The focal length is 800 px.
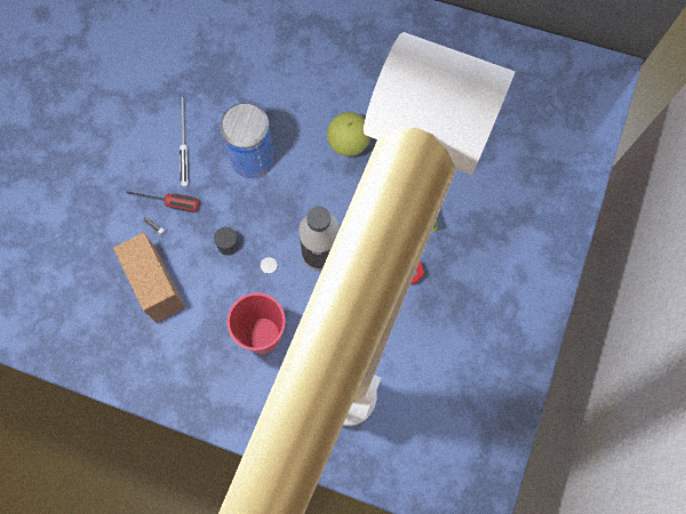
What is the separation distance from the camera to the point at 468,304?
114.0 cm

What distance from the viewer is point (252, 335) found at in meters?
1.118

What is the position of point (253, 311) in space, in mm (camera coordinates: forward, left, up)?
(1092, 123, -74)

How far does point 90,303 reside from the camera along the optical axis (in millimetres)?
1131

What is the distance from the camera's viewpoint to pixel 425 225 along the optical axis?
441 mm

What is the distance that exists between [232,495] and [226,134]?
69.8 centimetres

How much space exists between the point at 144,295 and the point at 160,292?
2.2cm

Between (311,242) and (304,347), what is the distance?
0.599 m

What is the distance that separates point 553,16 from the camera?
125.3 cm

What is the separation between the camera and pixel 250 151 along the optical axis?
109.1cm

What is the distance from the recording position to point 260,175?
1.180 m

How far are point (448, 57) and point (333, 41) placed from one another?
860 mm

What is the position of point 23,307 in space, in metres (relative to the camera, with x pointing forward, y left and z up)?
(1.128, 0.461, -0.073)

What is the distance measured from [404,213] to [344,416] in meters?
0.120

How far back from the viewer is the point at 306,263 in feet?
3.729

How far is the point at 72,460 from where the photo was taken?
1.876m

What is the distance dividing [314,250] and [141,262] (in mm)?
235

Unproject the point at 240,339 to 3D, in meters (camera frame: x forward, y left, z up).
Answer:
(1.065, 0.137, -0.111)
